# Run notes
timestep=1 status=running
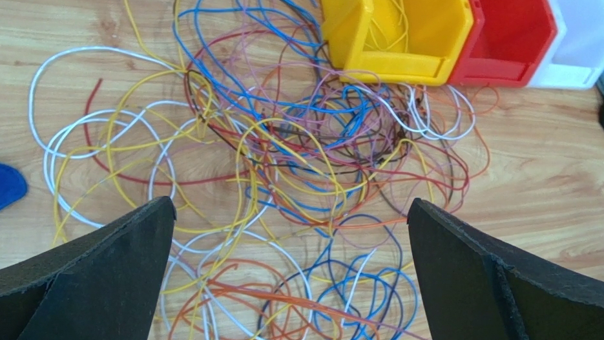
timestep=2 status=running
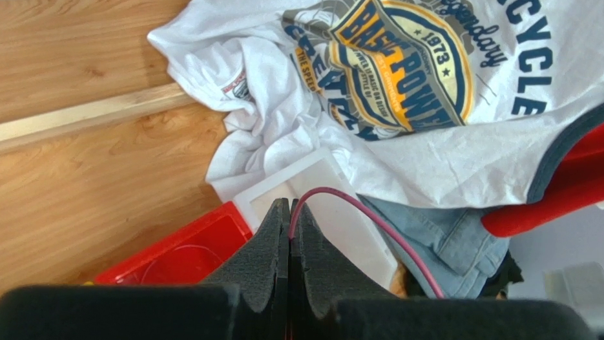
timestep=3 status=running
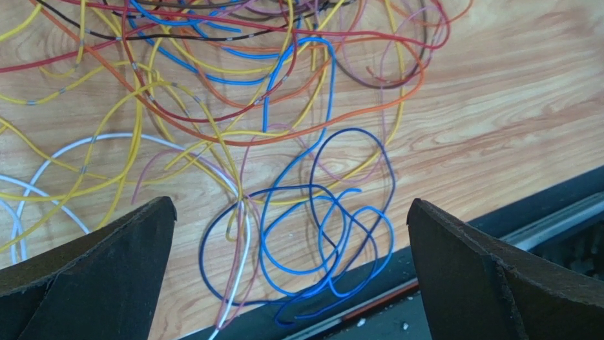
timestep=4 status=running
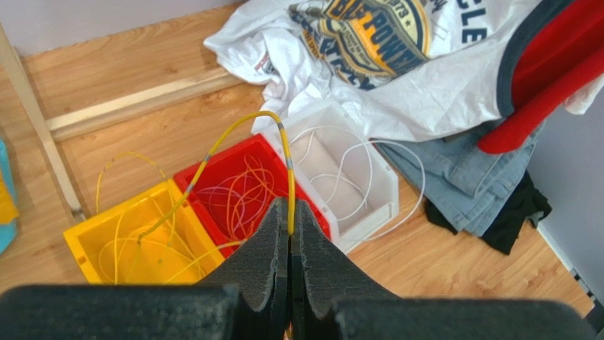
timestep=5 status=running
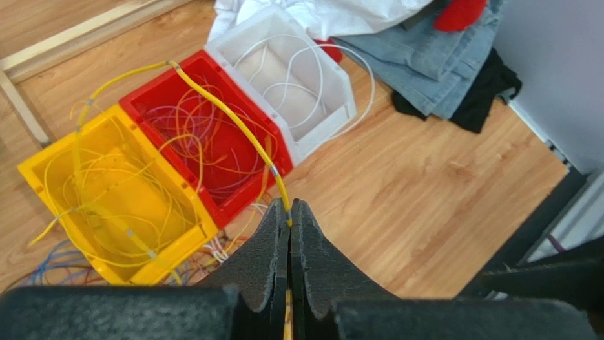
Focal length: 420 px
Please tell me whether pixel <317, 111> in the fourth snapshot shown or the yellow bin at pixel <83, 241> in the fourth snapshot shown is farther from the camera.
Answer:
pixel <317, 111> in the fourth snapshot shown
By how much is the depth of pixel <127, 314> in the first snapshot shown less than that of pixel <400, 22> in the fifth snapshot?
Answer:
46.7 centimetres
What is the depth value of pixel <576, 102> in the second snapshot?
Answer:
36.5 centimetres
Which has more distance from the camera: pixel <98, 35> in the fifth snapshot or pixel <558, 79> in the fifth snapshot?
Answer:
pixel <558, 79> in the fifth snapshot
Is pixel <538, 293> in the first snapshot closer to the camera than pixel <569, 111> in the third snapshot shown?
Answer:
yes
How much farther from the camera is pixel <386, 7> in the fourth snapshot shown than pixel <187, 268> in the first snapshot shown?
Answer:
20.6 centimetres
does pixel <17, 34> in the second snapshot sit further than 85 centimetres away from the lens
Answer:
no
